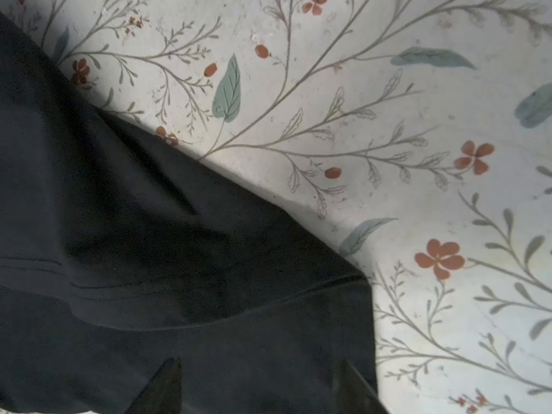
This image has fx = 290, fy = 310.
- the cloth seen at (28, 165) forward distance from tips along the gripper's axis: 10 cm
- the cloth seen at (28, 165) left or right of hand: Left
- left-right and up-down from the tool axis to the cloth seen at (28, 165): Left by 13 cm and up by 4 cm
